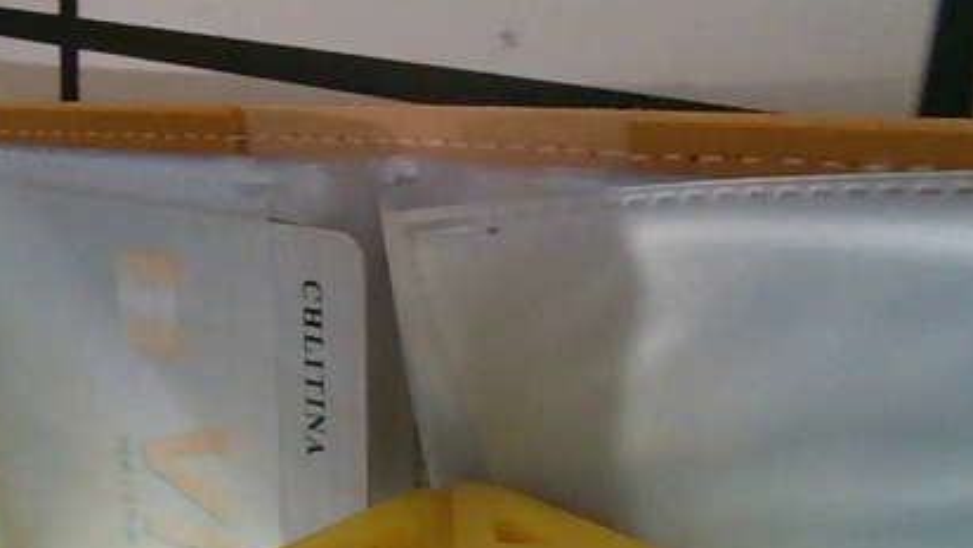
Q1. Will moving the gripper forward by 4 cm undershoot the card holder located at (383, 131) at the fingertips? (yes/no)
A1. no

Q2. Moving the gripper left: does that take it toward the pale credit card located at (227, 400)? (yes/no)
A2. yes

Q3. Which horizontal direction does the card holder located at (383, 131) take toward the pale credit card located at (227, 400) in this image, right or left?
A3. left

